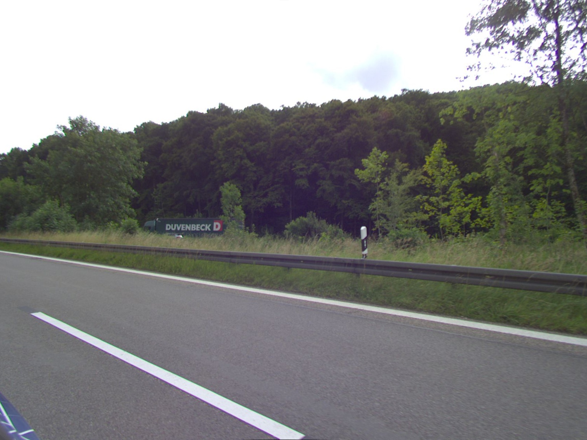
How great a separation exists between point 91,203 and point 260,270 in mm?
29180

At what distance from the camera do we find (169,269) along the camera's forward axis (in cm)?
1133

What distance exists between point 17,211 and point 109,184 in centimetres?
1145

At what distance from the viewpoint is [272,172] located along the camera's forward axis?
255ft

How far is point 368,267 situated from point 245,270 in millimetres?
3503

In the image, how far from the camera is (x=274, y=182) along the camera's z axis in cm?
7693

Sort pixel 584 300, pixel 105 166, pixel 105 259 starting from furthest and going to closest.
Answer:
pixel 105 166, pixel 105 259, pixel 584 300

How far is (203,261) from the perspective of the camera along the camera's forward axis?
11.2 metres

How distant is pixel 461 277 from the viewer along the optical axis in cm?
630

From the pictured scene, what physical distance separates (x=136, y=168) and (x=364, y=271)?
35.0 m

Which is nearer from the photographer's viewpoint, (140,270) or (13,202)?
(140,270)

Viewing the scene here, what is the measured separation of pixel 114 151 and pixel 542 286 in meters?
38.5

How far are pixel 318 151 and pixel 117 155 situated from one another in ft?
156

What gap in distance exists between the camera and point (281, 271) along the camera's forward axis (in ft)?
29.7

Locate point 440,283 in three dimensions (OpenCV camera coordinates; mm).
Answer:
(2797, 1172, 7007)

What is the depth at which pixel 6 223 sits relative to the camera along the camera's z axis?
35.4 m

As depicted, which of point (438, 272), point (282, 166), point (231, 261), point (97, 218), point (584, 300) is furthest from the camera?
point (282, 166)

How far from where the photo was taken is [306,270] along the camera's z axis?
8924 millimetres

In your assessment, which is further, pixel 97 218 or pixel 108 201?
pixel 108 201

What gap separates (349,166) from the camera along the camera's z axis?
69.3 metres

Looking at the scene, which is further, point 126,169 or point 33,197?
point 33,197

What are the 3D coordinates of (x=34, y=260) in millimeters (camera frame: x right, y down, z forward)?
(-12074, 1813, 16825)

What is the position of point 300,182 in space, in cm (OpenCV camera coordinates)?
(143, -745, 7379)
